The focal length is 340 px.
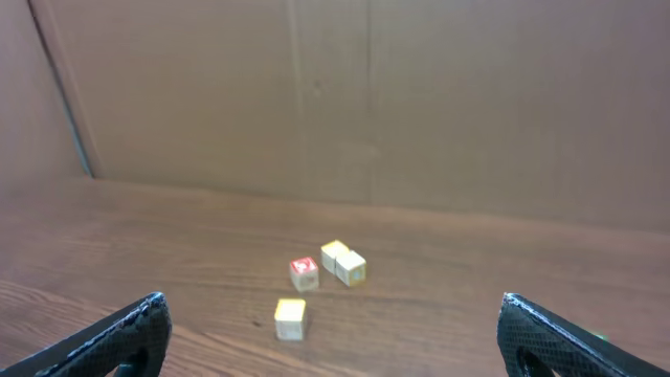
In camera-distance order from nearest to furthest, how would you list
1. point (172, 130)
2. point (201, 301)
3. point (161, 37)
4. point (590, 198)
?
point (201, 301)
point (590, 198)
point (161, 37)
point (172, 130)

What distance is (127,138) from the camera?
88.4 centimetres

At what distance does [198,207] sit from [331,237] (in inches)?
12.52

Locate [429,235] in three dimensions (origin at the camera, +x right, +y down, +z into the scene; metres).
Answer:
(0.161, 0.079, 0.560)

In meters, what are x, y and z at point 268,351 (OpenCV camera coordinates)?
(-0.068, 0.177, 0.364)

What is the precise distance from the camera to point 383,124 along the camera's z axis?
0.618 m

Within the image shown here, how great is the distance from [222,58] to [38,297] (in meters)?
0.504

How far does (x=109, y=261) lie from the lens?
1.796 ft

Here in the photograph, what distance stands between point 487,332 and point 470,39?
41.7 centimetres

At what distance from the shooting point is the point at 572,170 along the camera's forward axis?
53.7cm

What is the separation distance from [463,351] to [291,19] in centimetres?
57.3

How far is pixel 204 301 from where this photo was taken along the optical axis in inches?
17.48

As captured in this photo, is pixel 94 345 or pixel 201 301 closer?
pixel 94 345

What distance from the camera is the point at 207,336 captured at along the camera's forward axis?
1.273 ft

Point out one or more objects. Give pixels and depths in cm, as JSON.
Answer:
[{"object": "lone yellow cube", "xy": [290, 316], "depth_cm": 36.8}, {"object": "red-topped cube", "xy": [305, 273], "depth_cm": 44.4}]

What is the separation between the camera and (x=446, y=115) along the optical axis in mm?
574

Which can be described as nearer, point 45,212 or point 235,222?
point 235,222

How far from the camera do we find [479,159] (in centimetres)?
58.1
